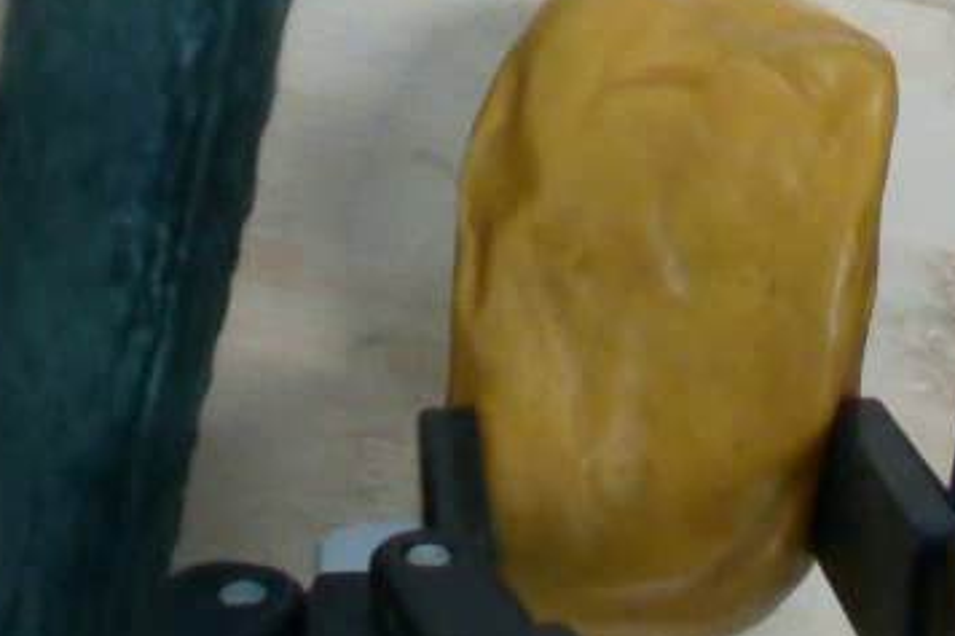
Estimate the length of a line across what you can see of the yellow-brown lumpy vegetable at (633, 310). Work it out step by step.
Actual span ≈ 4.9 cm
Edges: (455, 289), (863, 338)
Span in the image = √((863 - 455)² + (338 - 289)²) = 411 px
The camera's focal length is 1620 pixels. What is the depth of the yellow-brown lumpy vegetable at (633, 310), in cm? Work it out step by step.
Distance from the camera = focal length × actual span / span in the image = 1620 × 4.9 / 411 = 19.3 cm
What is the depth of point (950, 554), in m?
0.149
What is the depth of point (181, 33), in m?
0.219
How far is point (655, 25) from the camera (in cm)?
19.6
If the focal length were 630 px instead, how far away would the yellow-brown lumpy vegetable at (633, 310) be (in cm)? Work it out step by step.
Distance from the camera = focal length × actual span / span in the image = 630 × 4.9 / 411 = 7.5 cm
